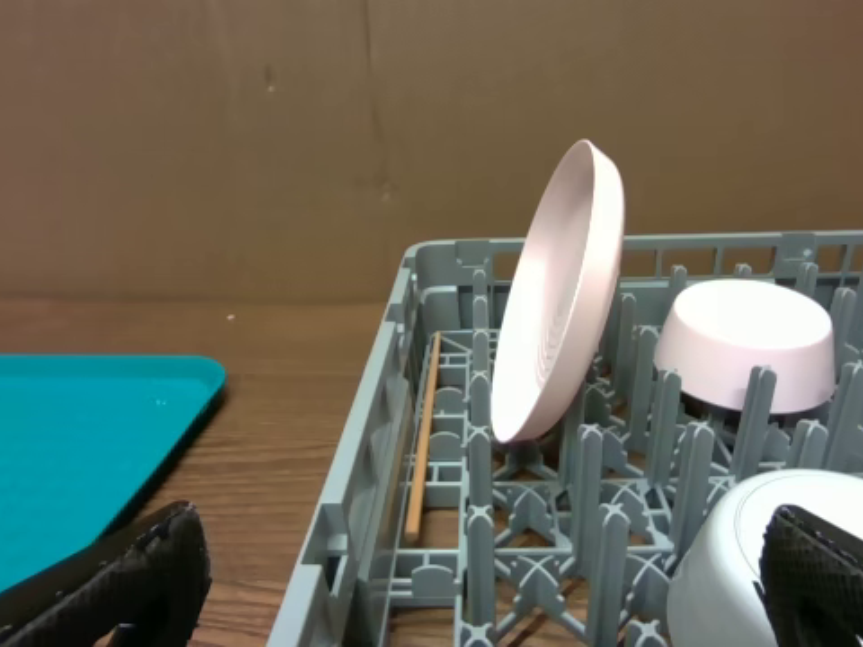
Prompt: What about the thin wooden stick located at (425, 441), within 0.2 m of the jaw tips? Write 1 for yes and 0 for no.
Response: 0

